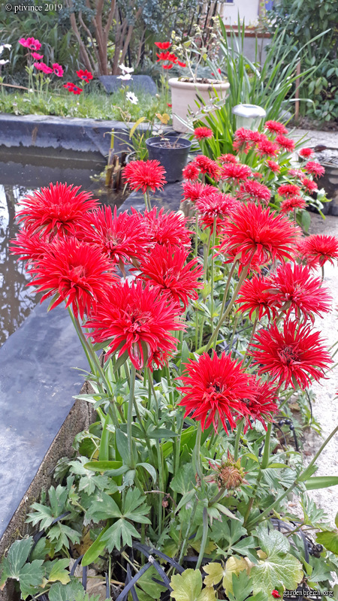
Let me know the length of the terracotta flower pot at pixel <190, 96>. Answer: 0.3 m
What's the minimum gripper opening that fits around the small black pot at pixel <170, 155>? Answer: 0.2 m
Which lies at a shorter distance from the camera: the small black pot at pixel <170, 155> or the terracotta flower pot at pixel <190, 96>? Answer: the small black pot
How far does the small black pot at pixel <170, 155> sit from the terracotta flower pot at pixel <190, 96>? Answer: 0.7 m
